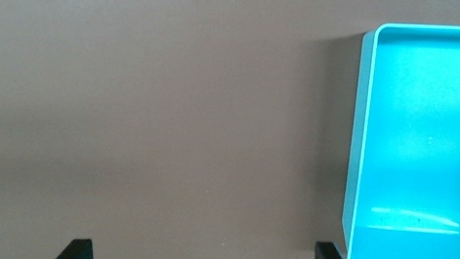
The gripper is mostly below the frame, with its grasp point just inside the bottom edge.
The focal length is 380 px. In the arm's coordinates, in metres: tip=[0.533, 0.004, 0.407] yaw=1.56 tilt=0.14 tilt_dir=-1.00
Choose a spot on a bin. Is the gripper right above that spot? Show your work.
Bin: at (360, 131)
Spot straight below the gripper: (255, 99)
Offset right in the image ≈ 0.138 m
Offset up in the image ≈ -0.029 m
Image right, in the arm's axes = (cos(yaw), sin(yaw)) = (cos(1.56), sin(1.56)) = (0.011, 1.000)
Image up, in the arm's axes = (-sin(yaw), cos(yaw)) = (-1.000, 0.011)
Move = offset right * image right + offset up * image up = 0.138 * (0.011, 1.000) + (-0.029) * (-1.000, 0.011) = (0.031, 0.138) m
Target = tip + move = (0.533, 0.004) + (0.031, 0.138) = (0.564, 0.142) m
Length of the move = sqrt(0.031^2 + 0.138^2) = 0.141 m
Lined up (within 0.02 m)? 0.141 >= 0.02, so no
